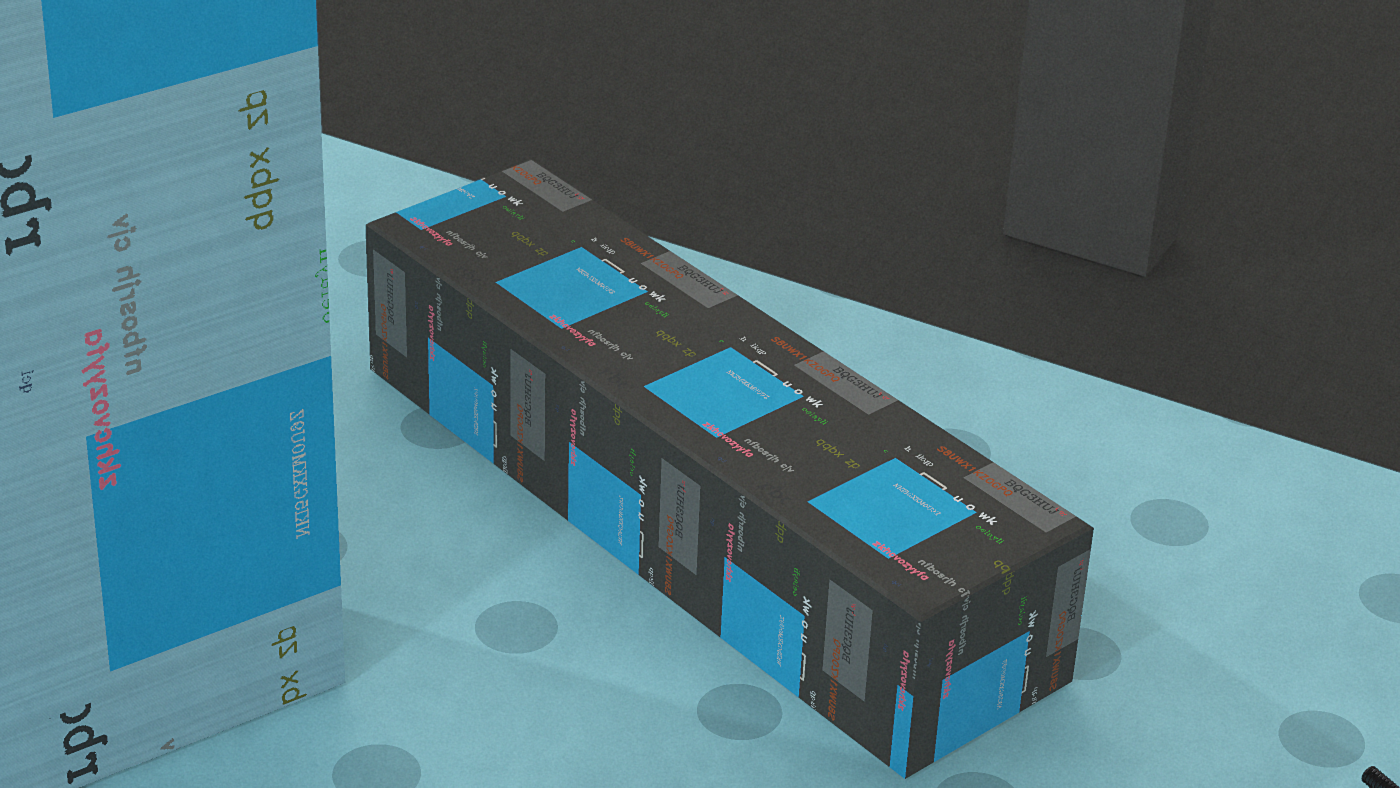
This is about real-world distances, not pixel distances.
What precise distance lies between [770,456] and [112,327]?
0.141m

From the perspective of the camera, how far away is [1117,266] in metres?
2.376

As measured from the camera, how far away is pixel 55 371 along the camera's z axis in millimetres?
504

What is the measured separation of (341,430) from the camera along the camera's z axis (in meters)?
0.655

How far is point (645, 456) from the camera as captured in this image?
59.7 centimetres

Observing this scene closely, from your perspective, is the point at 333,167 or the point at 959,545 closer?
the point at 959,545

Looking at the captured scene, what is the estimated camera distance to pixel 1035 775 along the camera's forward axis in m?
0.569

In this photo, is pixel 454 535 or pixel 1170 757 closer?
pixel 1170 757

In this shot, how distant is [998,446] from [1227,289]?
1.745m

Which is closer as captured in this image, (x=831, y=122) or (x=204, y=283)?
(x=204, y=283)

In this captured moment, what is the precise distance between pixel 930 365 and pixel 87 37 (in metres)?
0.265

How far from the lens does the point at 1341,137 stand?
257.7 centimetres

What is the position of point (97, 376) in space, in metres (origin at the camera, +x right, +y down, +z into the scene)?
(-0.105, -0.003, 0.510)

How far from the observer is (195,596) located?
0.549 meters

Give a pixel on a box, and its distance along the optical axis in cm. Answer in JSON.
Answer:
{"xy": [731, 463], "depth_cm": 58.1}

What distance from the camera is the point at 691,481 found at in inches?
23.10

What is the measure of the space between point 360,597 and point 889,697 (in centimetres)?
11.7

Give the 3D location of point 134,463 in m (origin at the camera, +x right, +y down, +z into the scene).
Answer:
(-0.101, 0.012, 0.524)
